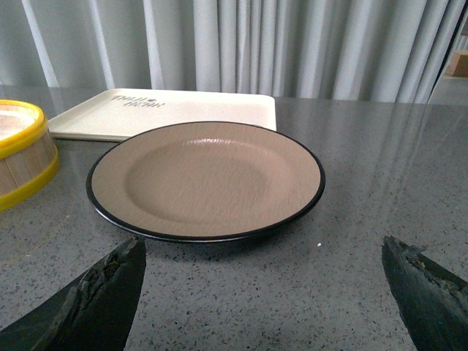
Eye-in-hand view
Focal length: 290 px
The horizontal offset in the image from the tool tip to the plate at x=195, y=182 is 50 millimeters left.
The approach-axis offset between the TCP and the plate at x=195, y=182 is 190 millimeters.
